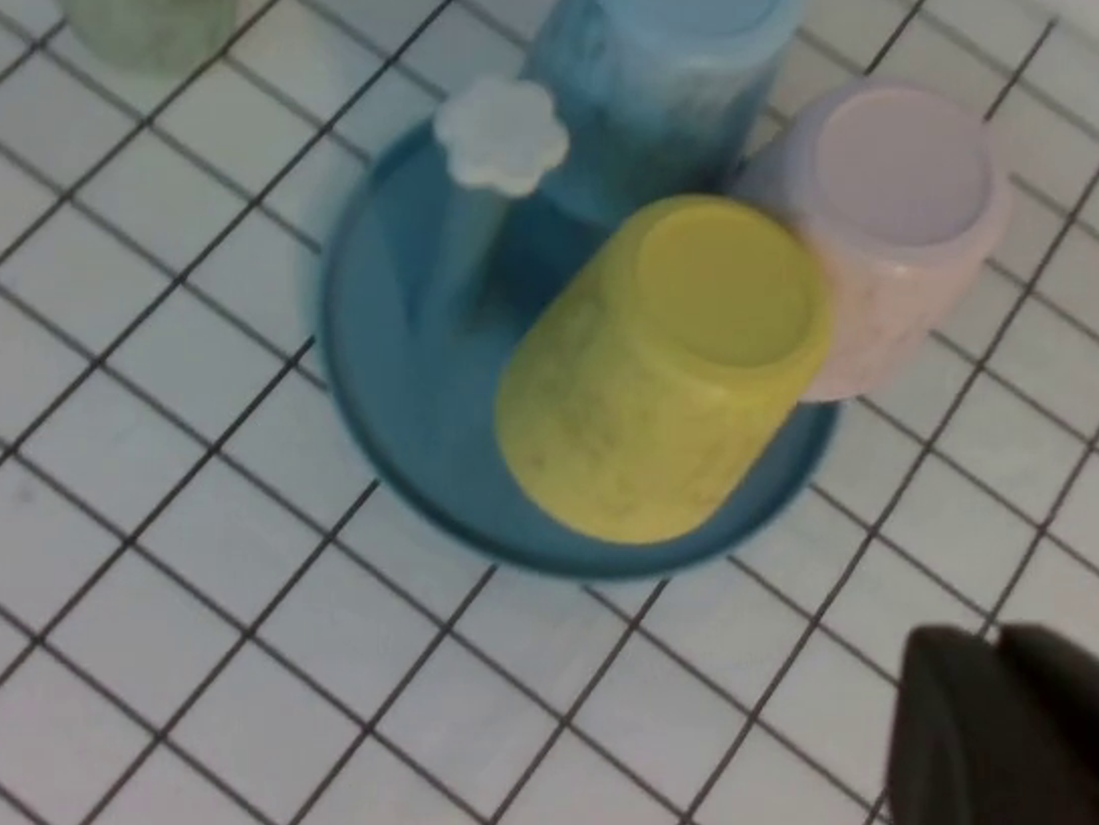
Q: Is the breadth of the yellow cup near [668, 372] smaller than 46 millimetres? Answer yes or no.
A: no
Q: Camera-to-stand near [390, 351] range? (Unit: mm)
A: 423 millimetres
